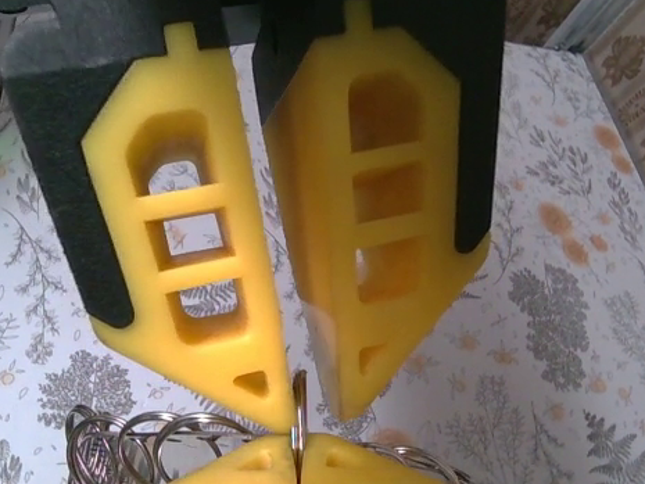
What's the distance to the spot at pixel (450, 395) from the camera position?
A. 318 centimeters
B. 45 centimeters
C. 86 centimeters
D. 166 centimeters
B. 45 centimeters

How far is the spot at pixel (547, 210) to the spot at pixel (65, 418)?
A. 51 centimeters
B. 103 centimeters
A. 51 centimeters

What's the camera's distance to the spot at pixel (158, 401)?
A. 37 centimeters
B. 52 centimeters
A. 37 centimeters

